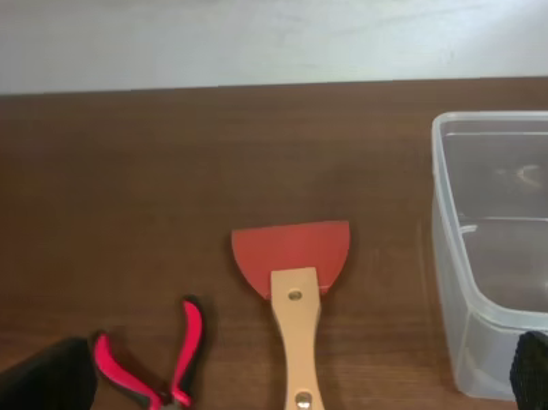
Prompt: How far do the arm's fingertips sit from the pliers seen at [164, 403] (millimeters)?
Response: Roughly 210 mm.

